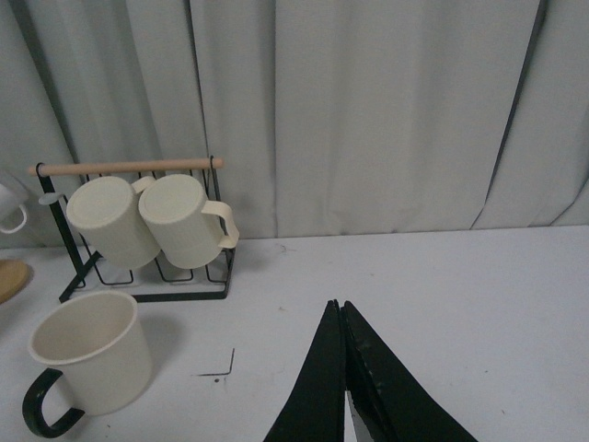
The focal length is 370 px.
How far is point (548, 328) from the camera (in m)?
0.44
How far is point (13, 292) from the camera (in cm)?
51.2
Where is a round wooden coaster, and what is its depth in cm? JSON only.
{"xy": [15, 272], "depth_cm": 54.2}
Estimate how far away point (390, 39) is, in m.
0.45
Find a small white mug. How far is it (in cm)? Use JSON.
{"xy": [103, 212], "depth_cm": 40.0}
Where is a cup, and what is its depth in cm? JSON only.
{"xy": [90, 343], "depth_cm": 38.3}
